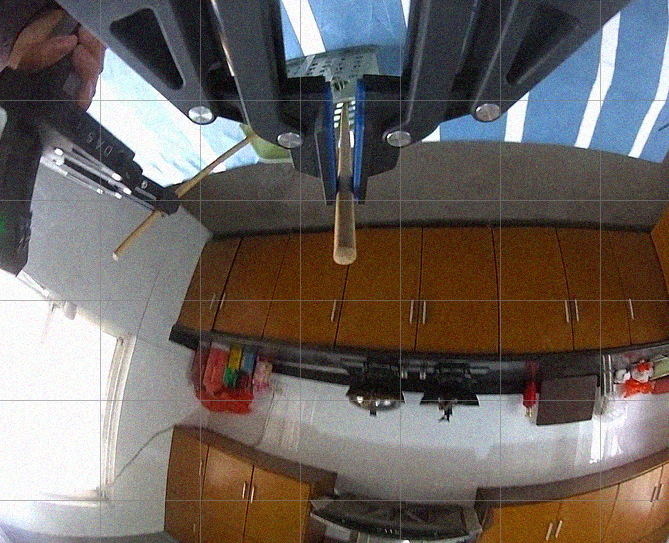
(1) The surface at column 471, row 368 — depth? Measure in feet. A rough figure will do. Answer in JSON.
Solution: {"answer_ft": 4}
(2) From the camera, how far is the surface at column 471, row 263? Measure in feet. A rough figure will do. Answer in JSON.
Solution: {"answer_ft": 4}
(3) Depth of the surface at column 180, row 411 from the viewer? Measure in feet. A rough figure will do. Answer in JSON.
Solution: {"answer_ft": 6}
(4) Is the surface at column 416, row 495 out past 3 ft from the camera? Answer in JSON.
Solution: {"answer": true}
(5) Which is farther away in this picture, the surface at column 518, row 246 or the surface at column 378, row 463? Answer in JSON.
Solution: {"answer": "surface at column 378, row 463"}
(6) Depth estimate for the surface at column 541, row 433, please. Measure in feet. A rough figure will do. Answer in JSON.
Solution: {"answer_ft": 4}
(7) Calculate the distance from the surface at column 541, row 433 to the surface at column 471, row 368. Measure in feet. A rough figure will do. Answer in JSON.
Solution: {"answer_ft": 3}
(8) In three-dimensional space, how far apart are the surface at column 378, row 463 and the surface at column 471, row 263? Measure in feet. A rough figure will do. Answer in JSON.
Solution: {"answer_ft": 4}
